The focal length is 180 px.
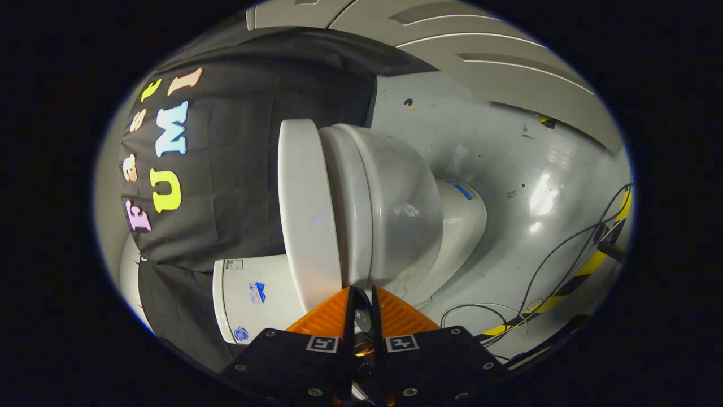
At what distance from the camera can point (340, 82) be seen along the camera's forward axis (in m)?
0.779

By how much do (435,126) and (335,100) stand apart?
25.31 inches

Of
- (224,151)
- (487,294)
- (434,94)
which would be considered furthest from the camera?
(224,151)

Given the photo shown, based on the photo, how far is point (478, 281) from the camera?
39.5 centimetres

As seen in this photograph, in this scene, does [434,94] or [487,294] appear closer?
[487,294]

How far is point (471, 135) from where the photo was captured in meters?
0.406

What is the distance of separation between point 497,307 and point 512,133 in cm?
50.7

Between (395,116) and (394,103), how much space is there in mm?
82

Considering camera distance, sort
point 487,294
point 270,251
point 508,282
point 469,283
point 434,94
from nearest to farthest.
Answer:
point 508,282
point 487,294
point 469,283
point 434,94
point 270,251

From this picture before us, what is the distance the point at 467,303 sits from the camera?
0.410 meters

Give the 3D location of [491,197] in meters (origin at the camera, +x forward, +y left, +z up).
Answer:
(0.378, -0.301, 0.038)

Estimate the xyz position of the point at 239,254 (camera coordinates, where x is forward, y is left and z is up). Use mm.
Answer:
(992, 854, -334)

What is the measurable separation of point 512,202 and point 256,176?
1109 millimetres

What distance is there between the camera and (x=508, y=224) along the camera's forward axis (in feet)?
1.117

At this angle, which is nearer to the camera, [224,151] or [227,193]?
[224,151]

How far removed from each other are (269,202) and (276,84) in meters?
0.779

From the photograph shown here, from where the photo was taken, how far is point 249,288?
1.303 feet

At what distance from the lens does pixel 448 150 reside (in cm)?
47.4

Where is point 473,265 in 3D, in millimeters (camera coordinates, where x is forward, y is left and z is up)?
(413, -280, -164)

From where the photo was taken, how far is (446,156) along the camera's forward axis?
1.579ft

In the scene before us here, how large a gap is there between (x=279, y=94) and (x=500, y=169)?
40.16 inches

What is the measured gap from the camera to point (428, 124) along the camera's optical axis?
521 mm

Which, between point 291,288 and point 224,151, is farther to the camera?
point 224,151
